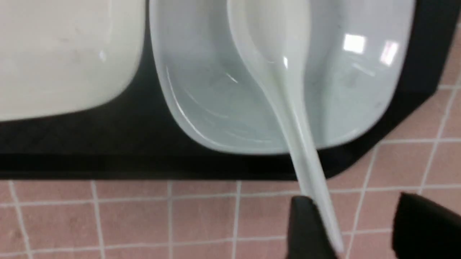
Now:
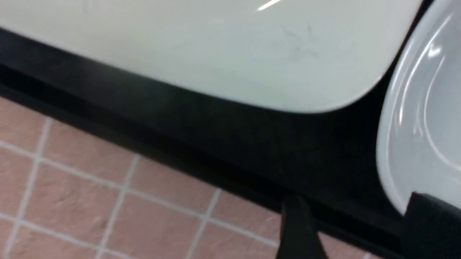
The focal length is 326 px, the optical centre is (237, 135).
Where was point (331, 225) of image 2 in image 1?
[193, 172]
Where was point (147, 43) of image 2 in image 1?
out of view
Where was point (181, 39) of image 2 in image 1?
out of view
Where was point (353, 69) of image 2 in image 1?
[129, 47]
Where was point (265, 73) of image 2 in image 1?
[62, 75]
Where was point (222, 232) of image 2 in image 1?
[115, 207]
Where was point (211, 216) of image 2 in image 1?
[98, 199]
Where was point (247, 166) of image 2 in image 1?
[103, 151]
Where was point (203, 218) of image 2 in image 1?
[92, 203]
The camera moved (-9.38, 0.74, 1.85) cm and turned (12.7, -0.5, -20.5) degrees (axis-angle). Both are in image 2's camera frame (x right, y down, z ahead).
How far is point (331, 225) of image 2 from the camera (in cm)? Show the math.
In image 1: (193, 172)
Lens distortion: small
Without the rotation = (193, 172) rotated by (-12.7, 0.5, 20.5) degrees = (170, 228)
Shift in x = 170 − 331 = -161 px
Pixels from centre = 170 − 237 = -67 px
Depth = (focal length × move right − pixels from centre × move ahead) ÷ shift = (326 × (-9.38) − (-67) × 1.85) ÷ (-161) = (-3057.88 − (-123.95)) ÷ (-161) = -2933.93 ÷ (-161) = 18.2 cm
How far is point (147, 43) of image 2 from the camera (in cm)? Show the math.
In image 1: out of view, so can't triangulate
Estimated depth ≈ 16.2 cm
